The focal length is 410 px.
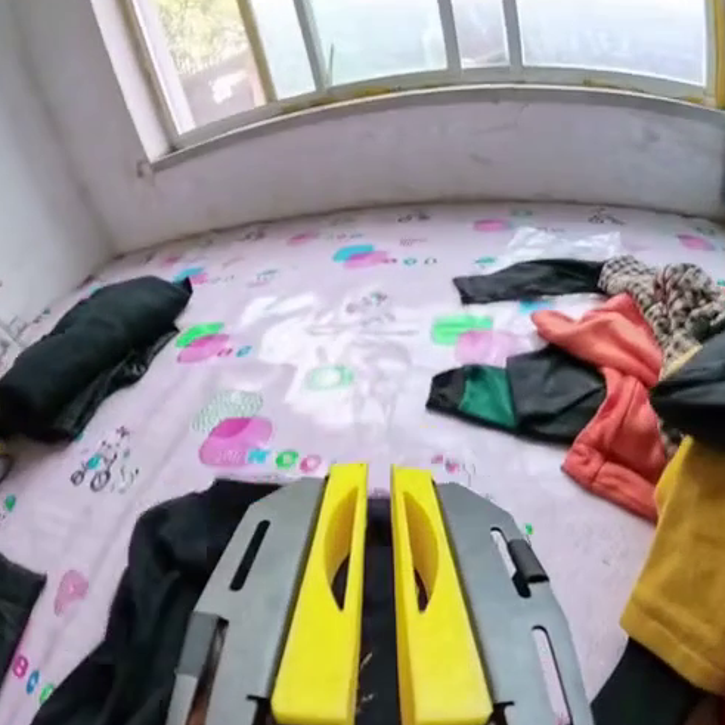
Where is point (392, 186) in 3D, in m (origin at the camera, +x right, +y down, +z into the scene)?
(0.095, -0.597, 1.362)

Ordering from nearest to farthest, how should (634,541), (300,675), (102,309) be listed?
(300,675) → (634,541) → (102,309)

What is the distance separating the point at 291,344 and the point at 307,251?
1.557 ft

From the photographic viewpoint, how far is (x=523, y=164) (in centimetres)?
118.9

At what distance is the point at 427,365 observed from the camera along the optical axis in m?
0.638

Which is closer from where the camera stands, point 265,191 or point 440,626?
point 440,626

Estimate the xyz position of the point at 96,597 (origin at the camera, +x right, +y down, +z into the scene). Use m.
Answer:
(-0.350, 0.279, 0.407)

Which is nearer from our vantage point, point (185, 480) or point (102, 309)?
point (185, 480)

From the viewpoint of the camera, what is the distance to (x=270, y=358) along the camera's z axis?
751 millimetres

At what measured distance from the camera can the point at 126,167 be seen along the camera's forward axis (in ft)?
5.198

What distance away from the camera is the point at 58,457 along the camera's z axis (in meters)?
0.668

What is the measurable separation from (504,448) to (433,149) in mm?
1107

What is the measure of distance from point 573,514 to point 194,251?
147.8cm

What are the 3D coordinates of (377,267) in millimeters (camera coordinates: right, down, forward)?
(33, -223, 973)

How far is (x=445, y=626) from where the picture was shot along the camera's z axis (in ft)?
0.203

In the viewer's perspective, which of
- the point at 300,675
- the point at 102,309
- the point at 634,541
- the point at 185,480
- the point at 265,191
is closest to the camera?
the point at 300,675

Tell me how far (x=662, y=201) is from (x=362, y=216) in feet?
3.141

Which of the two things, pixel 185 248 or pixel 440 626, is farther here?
pixel 185 248

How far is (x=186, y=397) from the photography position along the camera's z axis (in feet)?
2.334

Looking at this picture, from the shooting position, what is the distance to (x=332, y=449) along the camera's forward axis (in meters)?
0.536

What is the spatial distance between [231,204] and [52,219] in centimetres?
89.6

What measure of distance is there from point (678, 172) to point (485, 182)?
617mm

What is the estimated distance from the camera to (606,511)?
0.377m
